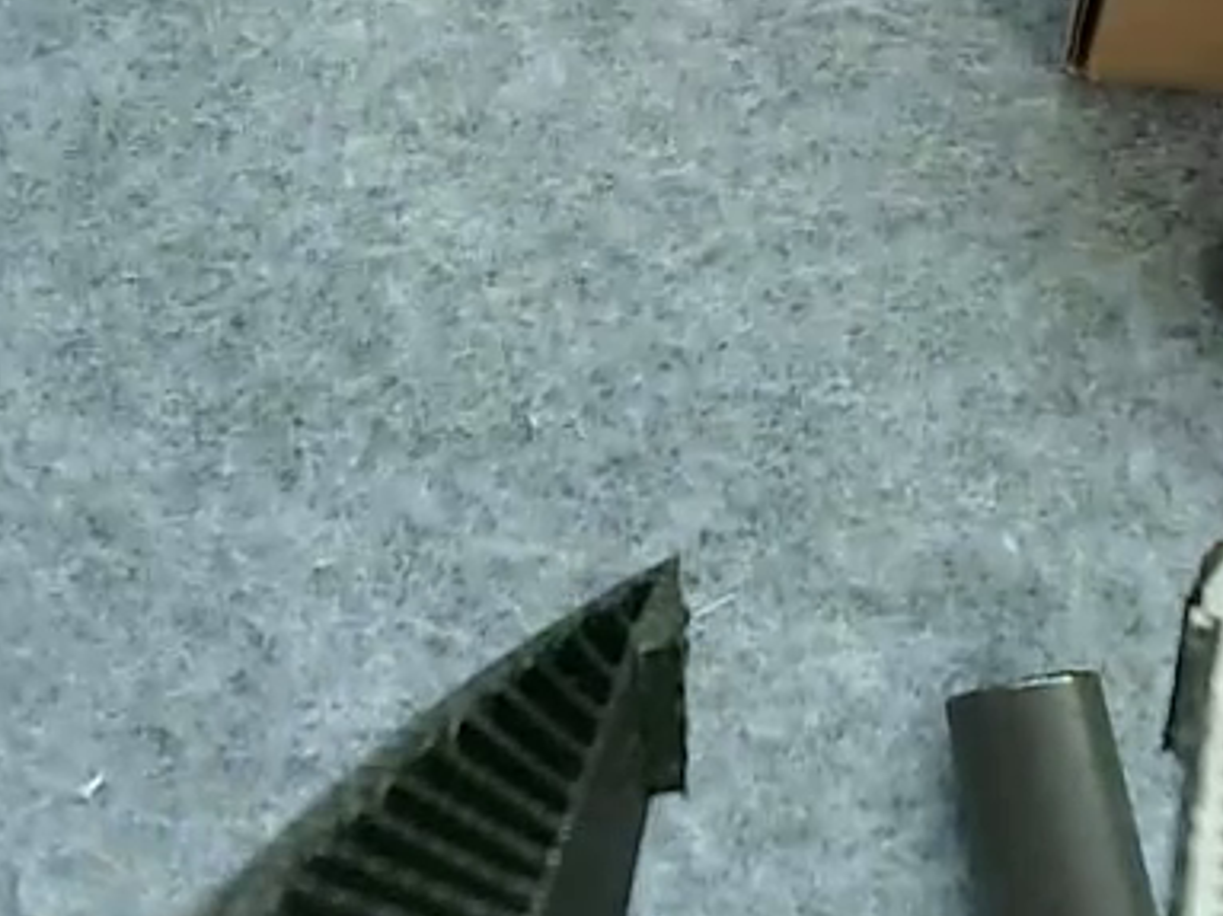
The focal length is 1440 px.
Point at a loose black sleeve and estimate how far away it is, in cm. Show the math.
Pixel: (1055, 837)
Endpoints: (969, 867), (1133, 829)
Apparent span = sqrt((1133 - 969)^2 + (867 - 829)^2) = 168 px
True span ≈ 1.8 cm
Depth = focal length * true span / apparent span = 1440 * 1.8 / 168 = 15.4 cm
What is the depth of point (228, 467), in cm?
18.8
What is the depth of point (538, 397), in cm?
18.8
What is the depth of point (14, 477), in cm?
19.0
